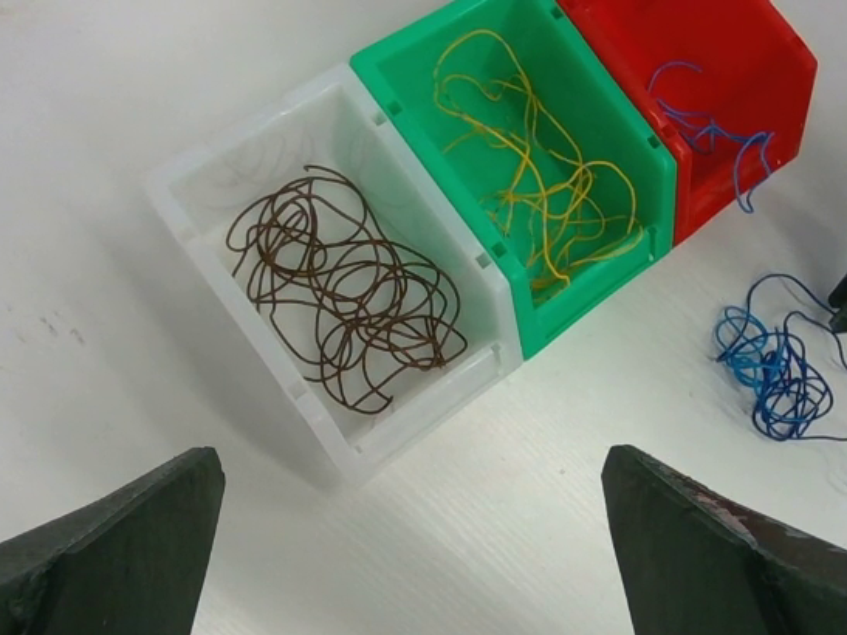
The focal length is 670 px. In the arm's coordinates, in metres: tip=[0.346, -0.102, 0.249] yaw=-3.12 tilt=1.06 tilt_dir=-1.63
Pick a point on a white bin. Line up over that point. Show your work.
White bin: at (329, 130)
Where the gripper would land: (359, 476)
Gap right in the image ~ -0.018 m
Gap up in the image ~ 0.189 m
Image right, in the arm's axes = (cos(yaw), sin(yaw)) = (cos(-3.12), sin(-3.12)) = (-1.000, -0.022)
Image up, in the arm's axes = (-sin(yaw), cos(yaw)) = (0.022, -1.000)
Move = gap right * image right + gap up * image up = -0.018 * (-1.000, -0.022) + 0.189 * (0.022, -1.000) = (0.022, -0.189) m
New position = tip + move = (0.346, -0.102) + (0.022, -0.189) = (0.368, -0.291) m
Length of the move = sqrt(0.022**2 + (-0.189)**2) = 0.190 m
Lined up before the move (within 0.02 m)? 0.190 >= 0.02, so no
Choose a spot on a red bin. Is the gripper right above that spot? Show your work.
Red bin: at (730, 37)
Where the gripper would land: (359, 476)
Gap right in the image ~ 0.230 m
Gap up in the image ~ 0.269 m
Image right, in the arm's axes = (cos(yaw), sin(yaw)) = (cos(-3.12), sin(-3.12)) = (-1.000, -0.022)
Image up, in the arm's axes = (-sin(yaw), cos(yaw)) = (0.022, -1.000)
Move = gap right * image right + gap up * image up = 0.230 * (-1.000, -0.022) + 0.269 * (0.022, -1.000) = (-0.224, -0.274) m
New position = tip + move = (0.346, -0.102) + (-0.224, -0.274) = (0.122, -0.376) m
Length of the move = sqrt((-0.224)**2 + (-0.274)**2) = 0.354 m
Lined up (within 0.02 m)? 0.354 >= 0.02, so no
